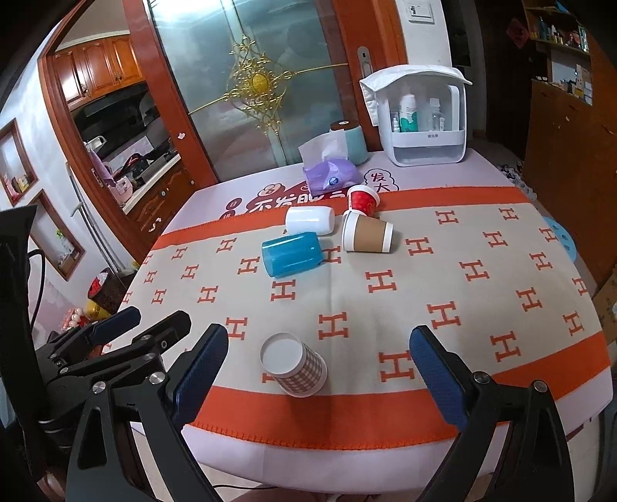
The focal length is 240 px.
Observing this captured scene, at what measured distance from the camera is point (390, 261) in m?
0.428

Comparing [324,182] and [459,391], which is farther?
[324,182]

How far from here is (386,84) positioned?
1.474 ft

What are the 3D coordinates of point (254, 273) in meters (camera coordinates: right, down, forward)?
(-0.135, 0.017, 0.486)

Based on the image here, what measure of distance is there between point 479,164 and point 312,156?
0.553 metres

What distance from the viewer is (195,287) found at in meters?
0.500

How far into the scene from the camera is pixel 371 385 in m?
0.289

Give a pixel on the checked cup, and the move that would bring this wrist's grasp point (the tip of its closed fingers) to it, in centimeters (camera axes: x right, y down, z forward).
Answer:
(294, 365), offset (-2.9, 7.5, 11.8)

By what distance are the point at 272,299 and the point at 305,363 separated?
0.192 meters

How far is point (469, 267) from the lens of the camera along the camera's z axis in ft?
1.223

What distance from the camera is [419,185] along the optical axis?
1.884 feet

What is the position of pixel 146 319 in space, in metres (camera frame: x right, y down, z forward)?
(-0.428, 0.135, 0.464)

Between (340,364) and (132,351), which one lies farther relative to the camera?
(340,364)

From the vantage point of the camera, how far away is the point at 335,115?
2.414 feet

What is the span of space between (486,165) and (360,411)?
79.6 cm

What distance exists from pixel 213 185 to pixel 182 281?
56.8 cm

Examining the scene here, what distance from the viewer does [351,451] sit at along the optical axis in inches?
9.15

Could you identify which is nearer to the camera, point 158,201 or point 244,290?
point 244,290
